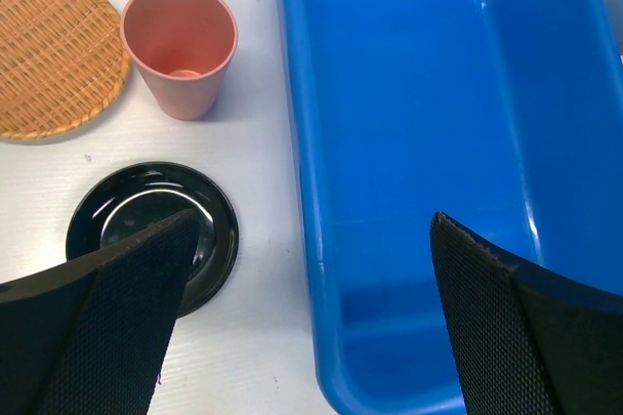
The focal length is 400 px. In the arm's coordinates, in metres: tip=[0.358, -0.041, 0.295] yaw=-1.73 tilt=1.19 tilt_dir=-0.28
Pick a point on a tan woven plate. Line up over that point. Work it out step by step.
Tan woven plate: at (51, 51)
Going straight down, the gripper lands at: (241, 265)
Gap right in the picture ≈ -0.197 m
Gap up in the picture ≈ 0.194 m
Picture right, in the arm's axes = (cos(yaw), sin(yaw)) = (cos(-1.73), sin(-1.73)) = (-0.159, -0.987)
Picture up, in the arm's axes = (-sin(yaw), cos(yaw)) = (0.987, -0.159)
Move = gap right * picture right + gap up * picture up = -0.197 * (-0.159, -0.987) + 0.194 * (0.987, -0.159) = (0.223, 0.164) m
Goal = tip + move = (0.358, -0.041) + (0.223, 0.164) = (0.581, 0.123) m
Distance to move = sqrt(0.223^2 + 0.164^2) = 0.277 m
Lined up already (within 0.02 m)? 0.277 >= 0.02, so no
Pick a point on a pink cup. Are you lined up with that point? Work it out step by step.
Pink cup: at (180, 46)
Going straight down, the gripper lands at: (241, 265)
Gap right in the picture ≈ -0.077 m
Gap up in the picture ≈ 0.202 m
Picture right, in the arm's axes = (cos(yaw), sin(yaw)) = (cos(-1.73), sin(-1.73)) = (-0.159, -0.987)
Picture up, in the arm's axes = (-sin(yaw), cos(yaw)) = (0.987, -0.159)
Move = gap right * picture right + gap up * picture up = -0.077 * (-0.159, -0.987) + 0.202 * (0.987, -0.159) = (0.212, 0.044) m
Goal = tip + move = (0.358, -0.041) + (0.212, 0.044) = (0.570, 0.003) m
Distance to move = sqrt(0.212^2 + 0.044^2) = 0.217 m
Lined up (within 0.02 m)? 0.217 >= 0.02, so no
